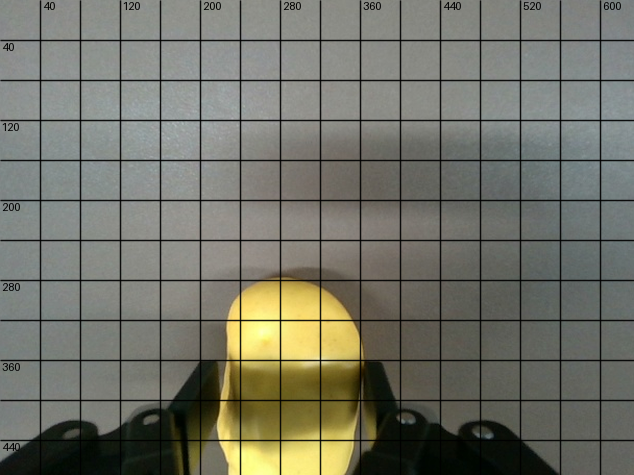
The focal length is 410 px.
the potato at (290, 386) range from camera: 13.9 cm
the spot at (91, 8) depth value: 15.5 cm
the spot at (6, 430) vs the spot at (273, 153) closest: the spot at (273, 153)
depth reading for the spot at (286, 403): 14.0 cm
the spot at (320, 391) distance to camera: 14.2 cm
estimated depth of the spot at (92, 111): 16.2 cm
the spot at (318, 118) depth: 16.1 cm
